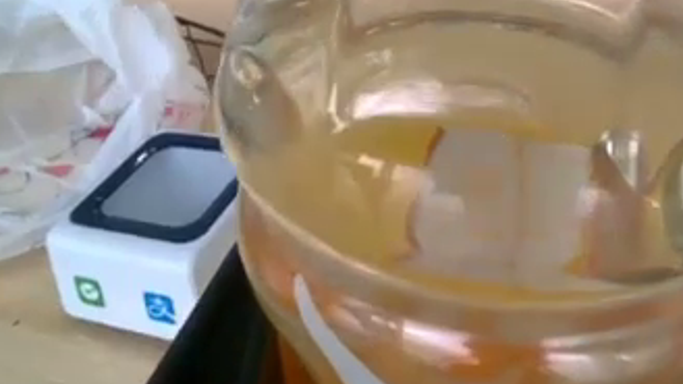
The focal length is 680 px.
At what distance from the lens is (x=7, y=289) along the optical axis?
435mm

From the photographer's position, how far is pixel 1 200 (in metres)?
0.54

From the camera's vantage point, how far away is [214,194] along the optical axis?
15.09 inches

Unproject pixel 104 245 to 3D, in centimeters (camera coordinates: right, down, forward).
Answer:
(-11.9, 2.8, 35.6)

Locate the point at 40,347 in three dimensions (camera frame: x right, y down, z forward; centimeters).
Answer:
(-16.6, 8.7, 38.7)

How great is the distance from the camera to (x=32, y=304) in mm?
420

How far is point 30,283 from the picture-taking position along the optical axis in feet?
1.43

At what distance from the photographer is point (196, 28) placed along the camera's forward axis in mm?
801

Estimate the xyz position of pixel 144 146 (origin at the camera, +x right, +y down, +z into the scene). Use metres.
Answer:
(-0.119, -0.027, 0.432)

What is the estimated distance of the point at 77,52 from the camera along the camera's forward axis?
67.0cm

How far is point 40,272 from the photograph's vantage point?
1.455 feet

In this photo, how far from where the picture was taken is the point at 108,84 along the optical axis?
67.5 cm
